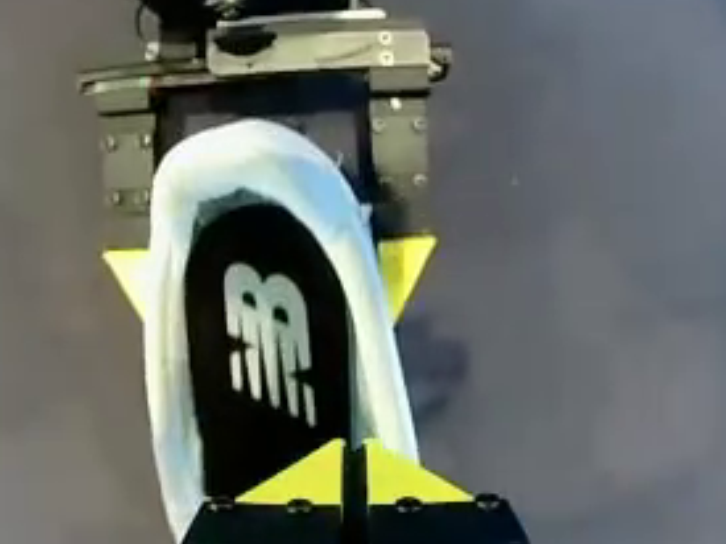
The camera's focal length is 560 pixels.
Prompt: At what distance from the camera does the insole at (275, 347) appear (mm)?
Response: 197

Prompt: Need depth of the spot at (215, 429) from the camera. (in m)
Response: 0.192

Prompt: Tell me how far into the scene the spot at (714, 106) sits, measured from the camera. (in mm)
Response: 265

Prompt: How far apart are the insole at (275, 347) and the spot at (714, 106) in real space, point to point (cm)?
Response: 27.0

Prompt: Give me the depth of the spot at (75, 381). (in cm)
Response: 22.6

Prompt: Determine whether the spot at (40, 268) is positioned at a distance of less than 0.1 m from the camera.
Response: no

